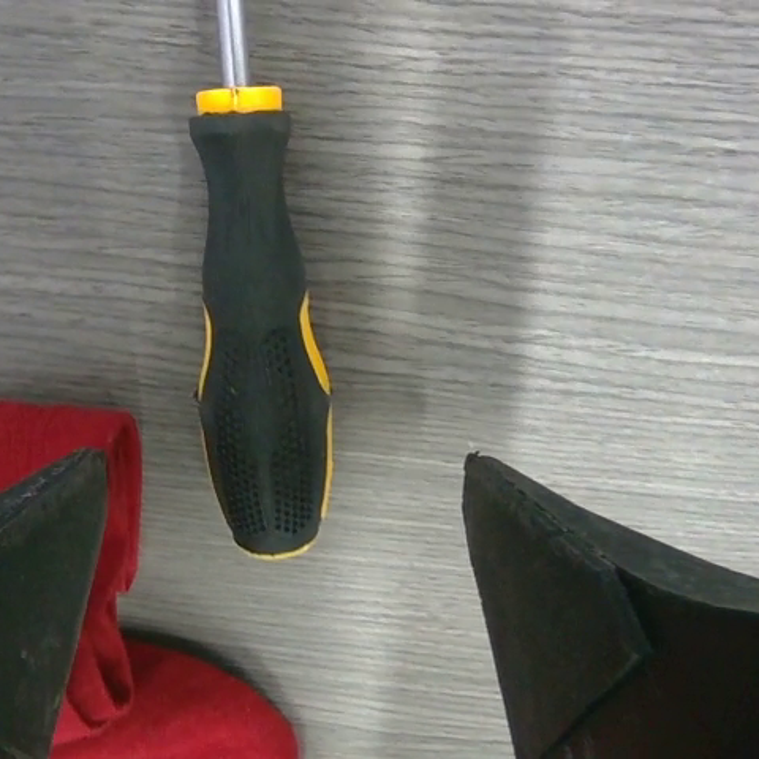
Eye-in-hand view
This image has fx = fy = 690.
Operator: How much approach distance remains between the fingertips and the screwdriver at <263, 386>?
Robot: 0.8 centimetres
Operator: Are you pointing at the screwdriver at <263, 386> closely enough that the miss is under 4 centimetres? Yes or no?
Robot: yes
